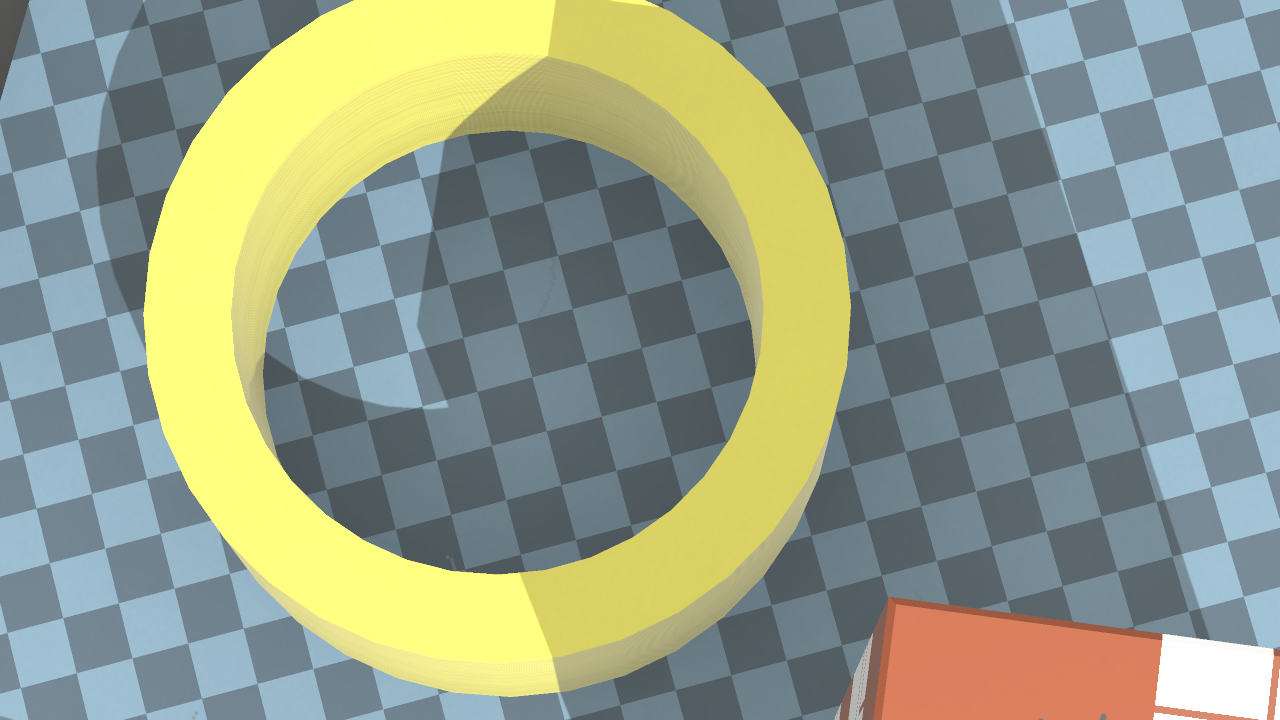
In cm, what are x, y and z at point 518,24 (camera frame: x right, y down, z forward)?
(-1.8, -4.8, 58.8)

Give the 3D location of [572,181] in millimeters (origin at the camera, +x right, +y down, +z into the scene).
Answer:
(-10, -28, 633)

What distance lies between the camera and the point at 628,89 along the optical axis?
589mm

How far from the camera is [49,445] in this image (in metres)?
0.626

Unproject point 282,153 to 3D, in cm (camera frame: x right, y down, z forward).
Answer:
(-5.1, -3.0, 58.5)

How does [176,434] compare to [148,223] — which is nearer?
[176,434]

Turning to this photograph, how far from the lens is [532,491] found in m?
0.624

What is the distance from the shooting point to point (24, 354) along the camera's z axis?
62.8cm

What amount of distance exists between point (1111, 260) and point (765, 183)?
0.239 ft

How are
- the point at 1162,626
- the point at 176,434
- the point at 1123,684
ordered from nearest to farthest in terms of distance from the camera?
the point at 1123,684
the point at 176,434
the point at 1162,626

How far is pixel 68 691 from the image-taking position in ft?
2.030

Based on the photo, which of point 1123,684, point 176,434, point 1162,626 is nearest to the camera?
point 1123,684

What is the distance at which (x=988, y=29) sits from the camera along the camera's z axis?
0.637m

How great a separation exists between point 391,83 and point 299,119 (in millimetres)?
15

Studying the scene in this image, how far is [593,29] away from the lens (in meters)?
0.588

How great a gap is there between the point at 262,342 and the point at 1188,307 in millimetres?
143

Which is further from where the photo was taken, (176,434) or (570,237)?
(570,237)

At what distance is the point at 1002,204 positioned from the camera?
63.2 centimetres

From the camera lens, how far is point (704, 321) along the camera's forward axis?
2.063ft

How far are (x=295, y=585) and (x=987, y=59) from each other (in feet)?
0.472

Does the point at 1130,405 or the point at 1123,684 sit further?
the point at 1130,405

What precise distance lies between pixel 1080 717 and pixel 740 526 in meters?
0.159

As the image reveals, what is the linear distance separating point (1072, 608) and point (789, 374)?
71 mm
